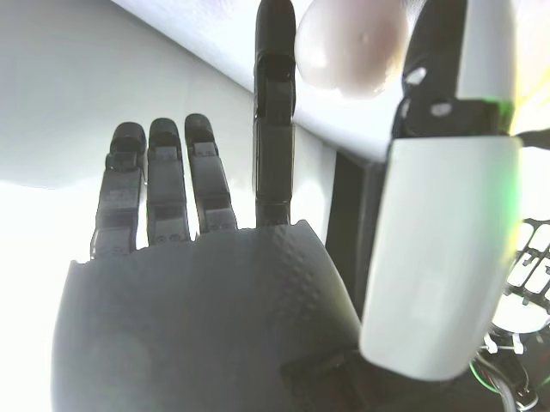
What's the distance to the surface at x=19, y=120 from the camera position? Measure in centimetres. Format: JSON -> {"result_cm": 17.1}
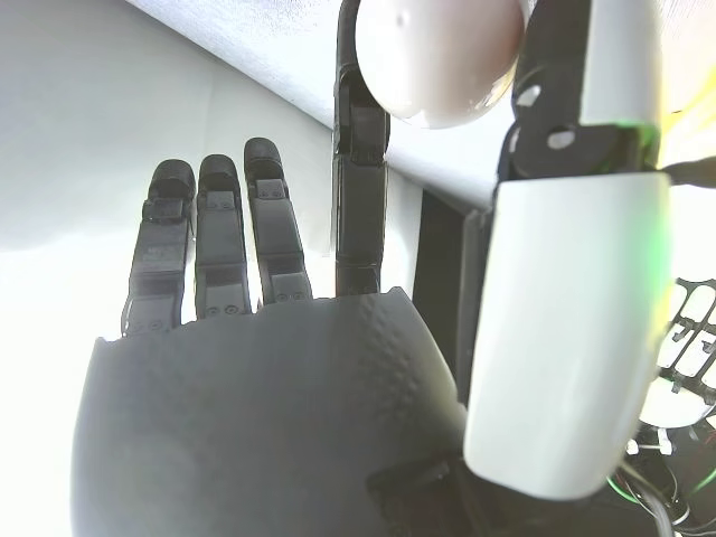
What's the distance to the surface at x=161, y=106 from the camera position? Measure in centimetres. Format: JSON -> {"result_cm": 22.2}
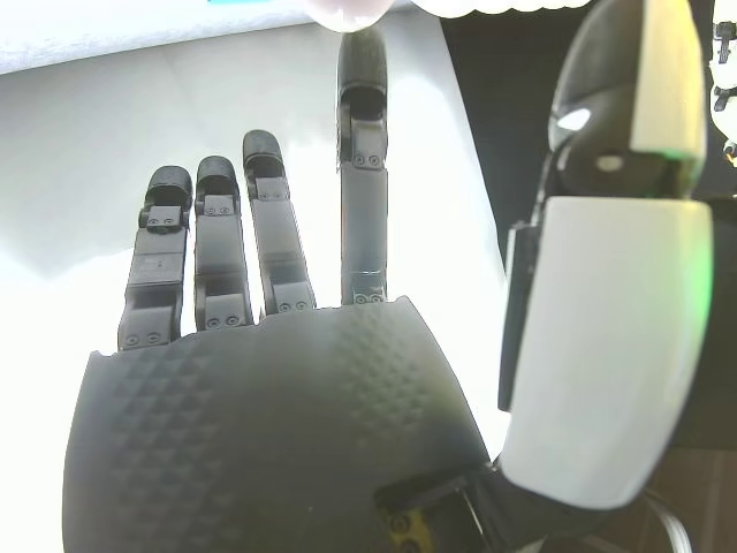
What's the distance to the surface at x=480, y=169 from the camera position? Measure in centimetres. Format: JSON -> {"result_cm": 53.0}
